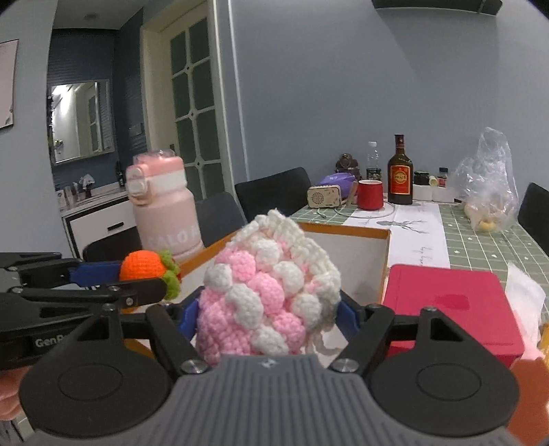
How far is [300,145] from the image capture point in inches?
44.87

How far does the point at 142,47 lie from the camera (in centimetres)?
143.5

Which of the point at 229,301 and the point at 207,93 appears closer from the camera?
the point at 229,301

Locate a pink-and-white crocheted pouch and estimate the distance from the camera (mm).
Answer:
(271, 295), 108 mm

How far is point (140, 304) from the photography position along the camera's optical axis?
5.77 inches

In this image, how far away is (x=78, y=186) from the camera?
1.629 meters

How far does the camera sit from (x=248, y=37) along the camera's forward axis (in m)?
1.063

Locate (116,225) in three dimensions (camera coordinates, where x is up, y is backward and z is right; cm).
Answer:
(4.6, -161.3, -109.1)

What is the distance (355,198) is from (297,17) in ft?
3.004

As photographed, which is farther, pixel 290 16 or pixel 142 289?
pixel 290 16

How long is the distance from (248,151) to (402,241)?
0.963 metres

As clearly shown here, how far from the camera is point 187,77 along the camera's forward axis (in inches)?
59.70

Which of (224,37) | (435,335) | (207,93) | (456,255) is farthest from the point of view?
(207,93)

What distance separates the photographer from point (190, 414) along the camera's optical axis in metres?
0.039

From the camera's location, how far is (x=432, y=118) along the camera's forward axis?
0.795 metres

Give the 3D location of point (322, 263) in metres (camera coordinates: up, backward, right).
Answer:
(-0.015, -0.123, 0.026)

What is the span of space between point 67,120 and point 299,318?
96.44 inches

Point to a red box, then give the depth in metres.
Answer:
[450, 305], 0.157 metres

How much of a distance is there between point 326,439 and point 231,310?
2.98 inches
